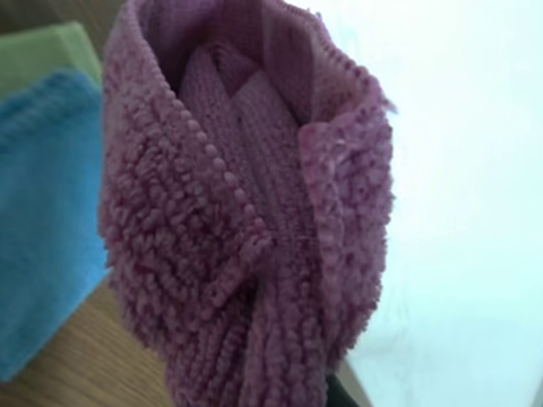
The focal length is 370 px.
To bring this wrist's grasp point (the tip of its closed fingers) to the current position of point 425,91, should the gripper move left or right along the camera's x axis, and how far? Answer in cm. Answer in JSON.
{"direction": "right", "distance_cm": 12.5}

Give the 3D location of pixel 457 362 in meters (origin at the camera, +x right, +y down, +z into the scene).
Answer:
(0.337, 0.288, 0.663)

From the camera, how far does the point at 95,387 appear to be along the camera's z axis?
0.996 feet

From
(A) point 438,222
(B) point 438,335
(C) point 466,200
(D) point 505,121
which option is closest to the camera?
(D) point 505,121

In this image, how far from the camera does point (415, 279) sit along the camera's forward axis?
1.665ft

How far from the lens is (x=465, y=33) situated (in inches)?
9.91

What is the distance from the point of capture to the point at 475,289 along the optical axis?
1.543 ft

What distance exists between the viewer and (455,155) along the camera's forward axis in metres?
0.329

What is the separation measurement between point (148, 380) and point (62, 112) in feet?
0.888

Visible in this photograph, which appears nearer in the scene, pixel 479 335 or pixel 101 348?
pixel 101 348

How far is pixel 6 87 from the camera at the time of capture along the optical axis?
195 mm

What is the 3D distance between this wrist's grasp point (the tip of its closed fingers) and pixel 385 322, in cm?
62.8

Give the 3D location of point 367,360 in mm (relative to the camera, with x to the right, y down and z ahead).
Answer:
(224, 368, 860)

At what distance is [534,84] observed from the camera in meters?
0.260

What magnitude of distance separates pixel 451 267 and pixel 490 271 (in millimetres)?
41

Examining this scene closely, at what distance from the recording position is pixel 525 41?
24.2 centimetres

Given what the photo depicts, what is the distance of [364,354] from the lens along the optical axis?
2.733 feet

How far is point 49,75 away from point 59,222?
0.082 metres

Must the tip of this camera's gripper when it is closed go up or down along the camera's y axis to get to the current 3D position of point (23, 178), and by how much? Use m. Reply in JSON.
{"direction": "up", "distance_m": 0.047}

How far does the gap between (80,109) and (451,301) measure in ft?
1.677

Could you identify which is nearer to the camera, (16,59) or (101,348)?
(16,59)

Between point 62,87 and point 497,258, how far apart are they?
1.449 feet

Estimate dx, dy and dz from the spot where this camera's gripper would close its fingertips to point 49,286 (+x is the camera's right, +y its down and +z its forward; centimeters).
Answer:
(-12.1, 1.2, 10.5)

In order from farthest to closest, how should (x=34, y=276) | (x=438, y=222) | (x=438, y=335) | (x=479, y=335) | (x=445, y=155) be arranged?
1. (x=438, y=335)
2. (x=479, y=335)
3. (x=438, y=222)
4. (x=445, y=155)
5. (x=34, y=276)

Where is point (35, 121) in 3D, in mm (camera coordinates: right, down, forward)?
(-121, -42, 186)

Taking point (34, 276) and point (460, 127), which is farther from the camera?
point (460, 127)

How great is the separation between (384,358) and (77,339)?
27.48 inches
